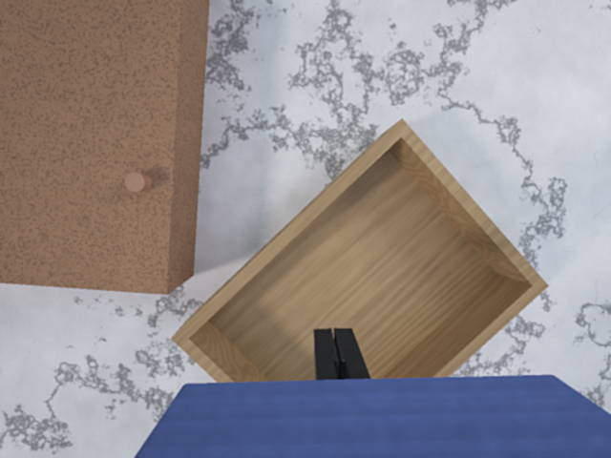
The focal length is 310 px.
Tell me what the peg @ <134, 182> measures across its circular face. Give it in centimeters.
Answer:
1.0cm
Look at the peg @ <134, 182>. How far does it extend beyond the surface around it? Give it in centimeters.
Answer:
0.8cm
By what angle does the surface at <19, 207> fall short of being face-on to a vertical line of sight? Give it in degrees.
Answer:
0°
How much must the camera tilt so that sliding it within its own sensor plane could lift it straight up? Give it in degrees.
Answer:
85°
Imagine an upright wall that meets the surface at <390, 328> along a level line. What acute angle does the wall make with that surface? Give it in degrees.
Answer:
90°
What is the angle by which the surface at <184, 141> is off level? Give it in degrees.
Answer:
90°
